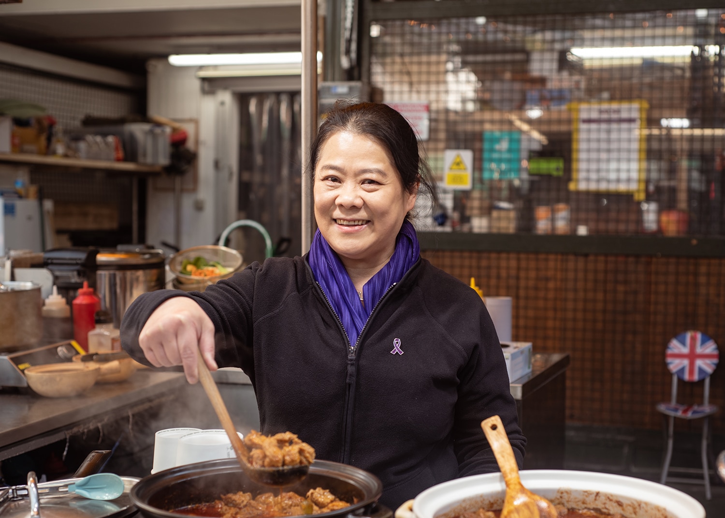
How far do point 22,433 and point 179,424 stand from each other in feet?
2.69

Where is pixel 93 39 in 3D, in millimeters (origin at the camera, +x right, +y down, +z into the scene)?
(-2638, -2144, 7008)

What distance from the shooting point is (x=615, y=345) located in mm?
4305

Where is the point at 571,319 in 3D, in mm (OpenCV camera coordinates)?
(1269, 371, 4355)

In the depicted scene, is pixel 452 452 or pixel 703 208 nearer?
pixel 452 452

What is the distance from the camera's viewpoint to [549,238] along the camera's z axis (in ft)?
11.8

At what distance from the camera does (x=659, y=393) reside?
4254mm

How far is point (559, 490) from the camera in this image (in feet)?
3.96

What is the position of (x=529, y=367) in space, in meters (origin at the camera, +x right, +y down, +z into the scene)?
(0.64, 0.41, 2.73)

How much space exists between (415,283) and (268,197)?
5923 millimetres

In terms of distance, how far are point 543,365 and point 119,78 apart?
6.64 m

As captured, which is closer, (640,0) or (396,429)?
(396,429)

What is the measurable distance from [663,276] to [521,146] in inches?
51.6

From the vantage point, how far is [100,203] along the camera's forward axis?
787cm

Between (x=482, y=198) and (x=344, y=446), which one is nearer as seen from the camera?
(x=344, y=446)

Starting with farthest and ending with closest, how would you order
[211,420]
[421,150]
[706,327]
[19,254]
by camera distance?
[706,327], [19,254], [211,420], [421,150]

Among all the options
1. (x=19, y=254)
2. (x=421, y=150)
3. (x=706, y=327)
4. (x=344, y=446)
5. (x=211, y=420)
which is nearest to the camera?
(x=344, y=446)

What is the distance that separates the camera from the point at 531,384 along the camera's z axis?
2590 mm

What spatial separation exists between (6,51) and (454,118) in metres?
4.99

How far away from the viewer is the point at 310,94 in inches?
78.4

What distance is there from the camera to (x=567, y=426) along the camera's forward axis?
4293 millimetres

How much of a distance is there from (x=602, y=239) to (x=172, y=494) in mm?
2844

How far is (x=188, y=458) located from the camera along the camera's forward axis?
4.57ft
